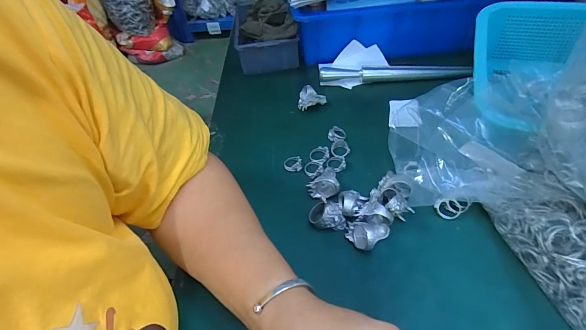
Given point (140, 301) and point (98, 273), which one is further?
point (140, 301)

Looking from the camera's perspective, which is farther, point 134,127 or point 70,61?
point 134,127

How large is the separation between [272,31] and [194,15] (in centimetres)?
218.2

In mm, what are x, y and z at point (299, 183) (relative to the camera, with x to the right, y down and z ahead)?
(8, 21, 362)

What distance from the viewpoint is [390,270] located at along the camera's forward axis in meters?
0.290

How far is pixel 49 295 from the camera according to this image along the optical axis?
14.4 cm

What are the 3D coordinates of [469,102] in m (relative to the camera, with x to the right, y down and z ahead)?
(0.173, -0.061, 0.312)

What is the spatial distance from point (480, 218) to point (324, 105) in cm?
23.3

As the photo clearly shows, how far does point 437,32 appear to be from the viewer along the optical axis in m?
0.474

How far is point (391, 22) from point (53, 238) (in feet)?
1.494

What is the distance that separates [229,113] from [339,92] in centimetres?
16.6

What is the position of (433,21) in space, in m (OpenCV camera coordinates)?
(0.200, -0.203, 0.452)

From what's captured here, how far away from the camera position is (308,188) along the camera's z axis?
348mm

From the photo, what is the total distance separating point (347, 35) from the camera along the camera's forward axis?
1.540 feet

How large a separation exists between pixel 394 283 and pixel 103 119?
0.257 m

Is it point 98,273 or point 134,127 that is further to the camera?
point 134,127

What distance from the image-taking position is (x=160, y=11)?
2194mm

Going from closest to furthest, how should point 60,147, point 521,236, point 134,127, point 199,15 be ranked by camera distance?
point 60,147
point 134,127
point 521,236
point 199,15

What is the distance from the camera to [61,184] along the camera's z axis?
0.152 m

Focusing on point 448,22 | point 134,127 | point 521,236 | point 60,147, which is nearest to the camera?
point 60,147

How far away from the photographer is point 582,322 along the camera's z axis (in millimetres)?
236

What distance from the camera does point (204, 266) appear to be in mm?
247
